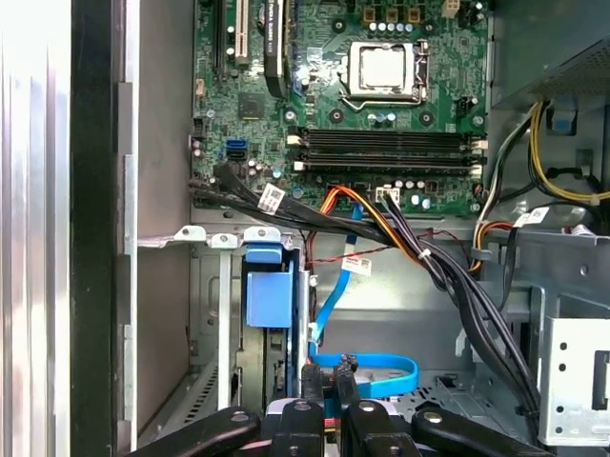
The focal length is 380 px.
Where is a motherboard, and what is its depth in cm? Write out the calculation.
Position in the image: (320, 94)
Edges: (193, 102), (485, 108)
Apparent span = sqrt((485 - 193)^2 + (108 - 102)^2) = 292 px
True span ≈ 24.3 cm
Depth = focal length * true span / apparent span = 380 * 24.3 / 292 = 31.6 cm
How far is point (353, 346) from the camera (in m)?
0.339
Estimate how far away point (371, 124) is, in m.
0.312
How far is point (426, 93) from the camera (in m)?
0.310
